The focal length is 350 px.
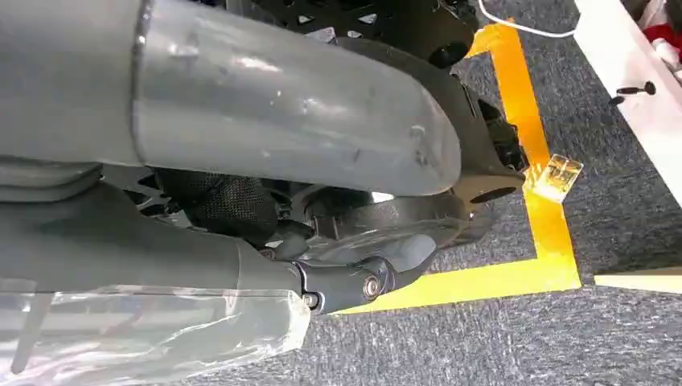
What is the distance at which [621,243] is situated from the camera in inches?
23.45

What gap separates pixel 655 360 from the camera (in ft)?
1.849

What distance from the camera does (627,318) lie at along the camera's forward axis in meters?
0.586

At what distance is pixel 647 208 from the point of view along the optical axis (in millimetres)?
593

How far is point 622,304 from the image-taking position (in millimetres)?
593

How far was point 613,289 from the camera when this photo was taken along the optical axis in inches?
23.63

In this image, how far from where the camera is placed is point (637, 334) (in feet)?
1.896

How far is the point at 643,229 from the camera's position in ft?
1.933
